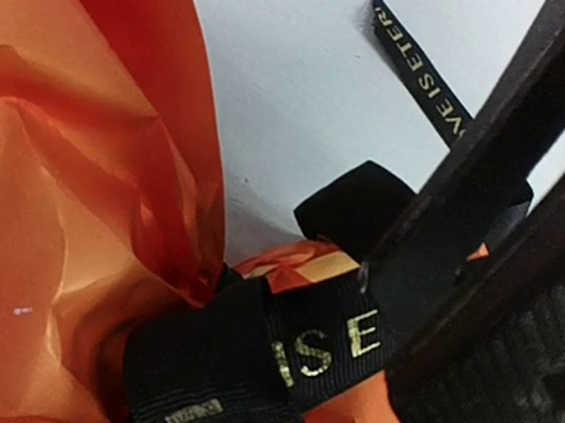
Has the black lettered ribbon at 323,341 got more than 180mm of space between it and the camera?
No.

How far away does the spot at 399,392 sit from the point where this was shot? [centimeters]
Approximately 5.1cm.

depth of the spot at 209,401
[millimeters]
Approximately 75mm.

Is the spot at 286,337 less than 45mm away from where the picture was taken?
No.

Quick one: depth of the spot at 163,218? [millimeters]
Approximately 100mm.

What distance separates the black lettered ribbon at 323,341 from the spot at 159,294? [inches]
Approximately 1.3in.

